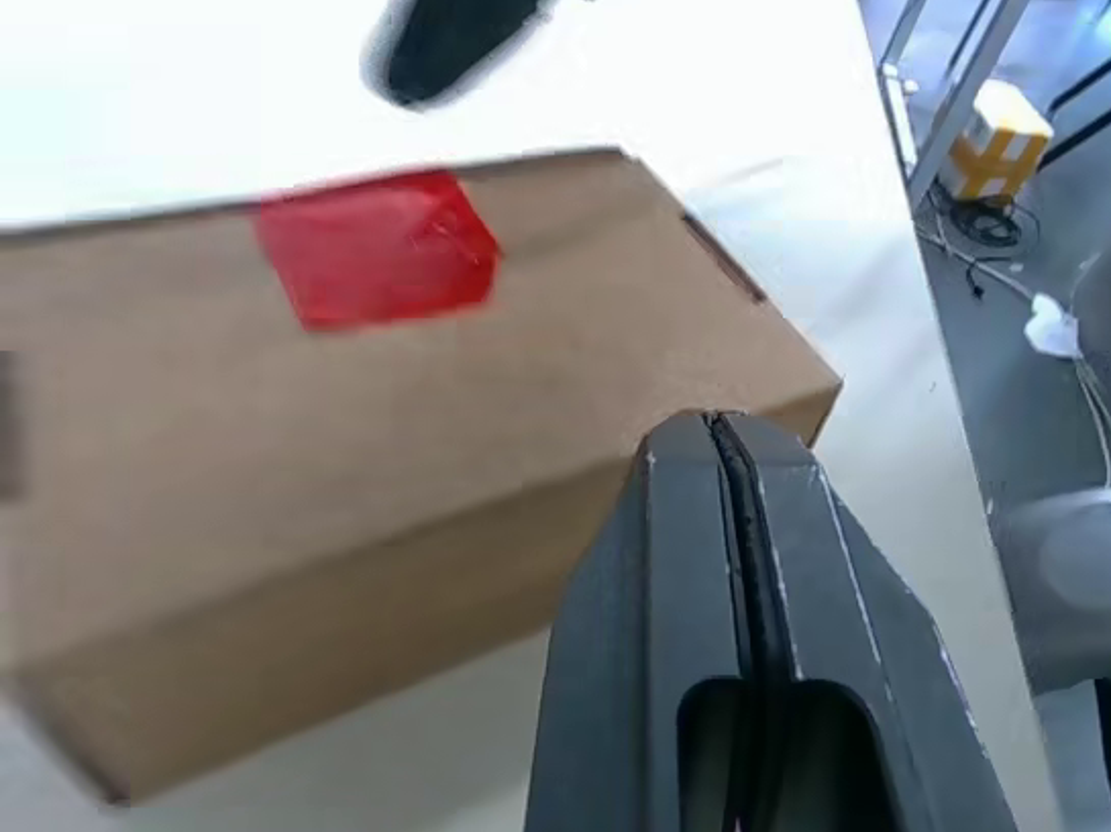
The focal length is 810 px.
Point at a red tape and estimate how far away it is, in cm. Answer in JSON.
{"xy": [392, 249], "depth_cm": 16.8}
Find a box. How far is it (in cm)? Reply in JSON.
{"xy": [270, 521], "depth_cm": 11.9}
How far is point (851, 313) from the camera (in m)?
0.272
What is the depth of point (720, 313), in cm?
17.4
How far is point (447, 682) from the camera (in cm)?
16.2
